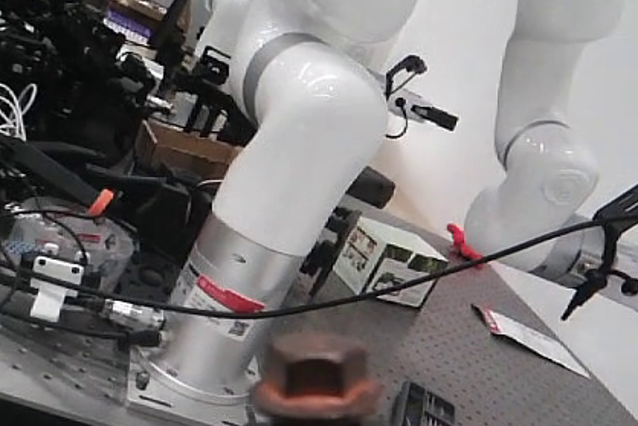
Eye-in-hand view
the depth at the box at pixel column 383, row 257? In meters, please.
Roughly 1.129 meters.
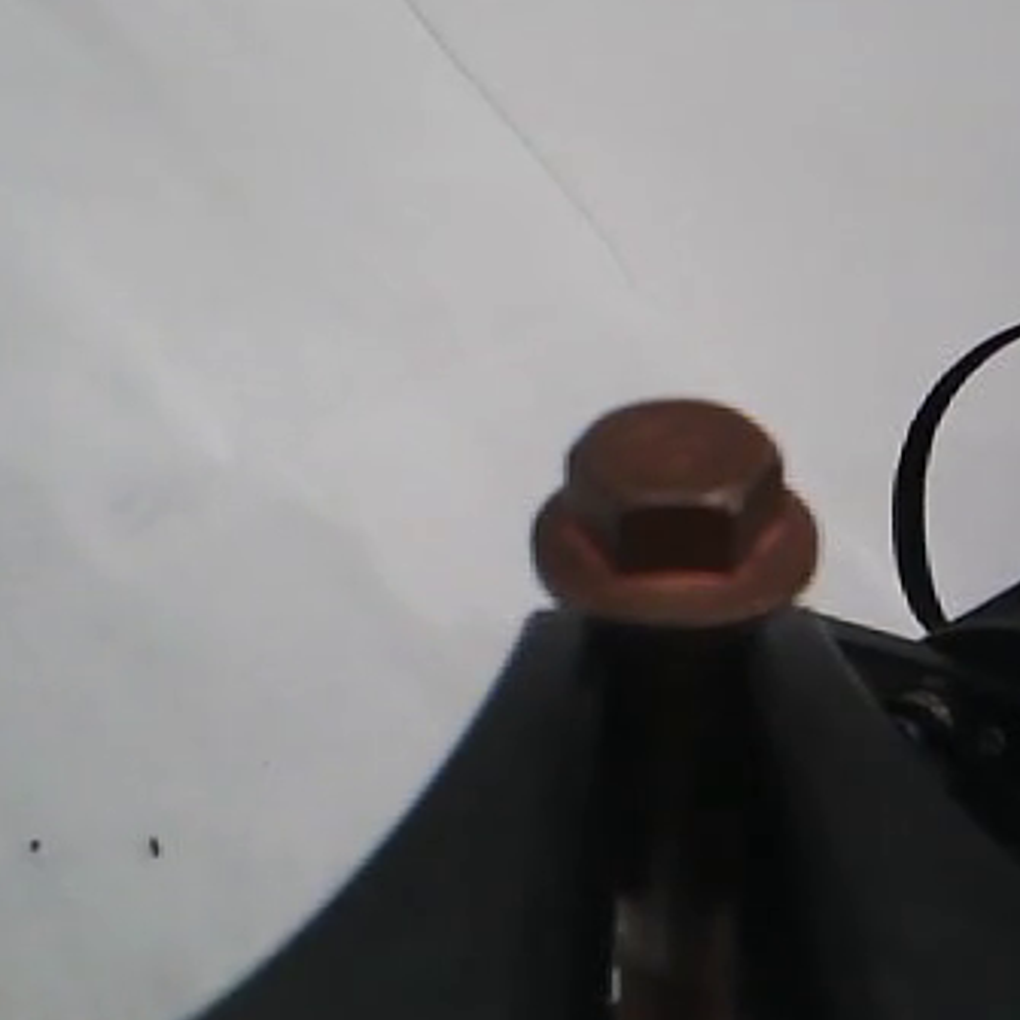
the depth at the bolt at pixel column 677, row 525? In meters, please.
Roughly 0.099 meters.
